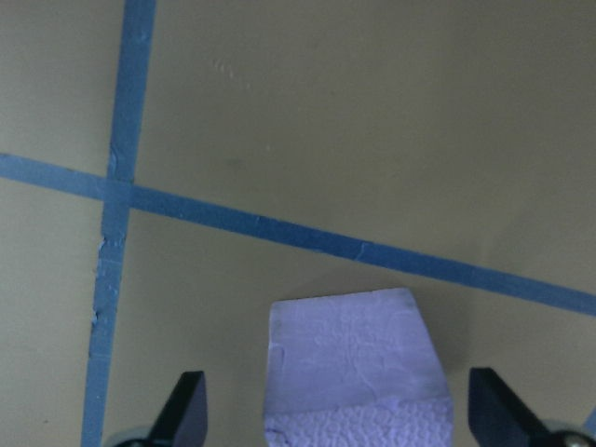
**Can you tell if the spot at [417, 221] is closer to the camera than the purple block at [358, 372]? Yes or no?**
No

